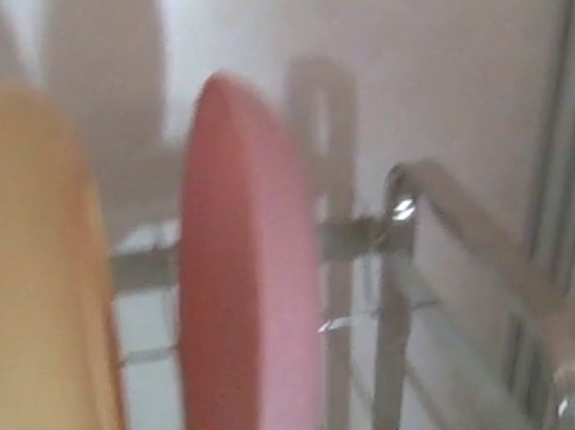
The yellow-orange plate at (29, 293) or the spot at pixel (170, 96), farther from camera? Answer in a sentence. The more distant is the spot at pixel (170, 96).
Which sits in front relative to the camera, the pink plate at (248, 312) or the spot at pixel (145, 305)? Answer in a sentence. That would be the pink plate at (248, 312).
What is the depth value of the spot at pixel (557, 282)? Tell me briefly. Approximately 61 cm.
Is the distance from the camera to the spot at pixel (391, 15) smaller than the distance from the camera to the spot at pixel (94, 299)? (Y/N) N.
Is the spot at pixel (98, 47) nearer the camera than the spot at pixel (519, 365) is? (Y/N) Y.
Find the real distance, not the image one, between the spot at pixel (170, 96) and the pink plate at (248, 312). Tell me briefly. About 26 cm apart.
How distant is the yellow-orange plate at (29, 293) from the spot at pixel (557, 282)? Tell me briefly. 50 cm
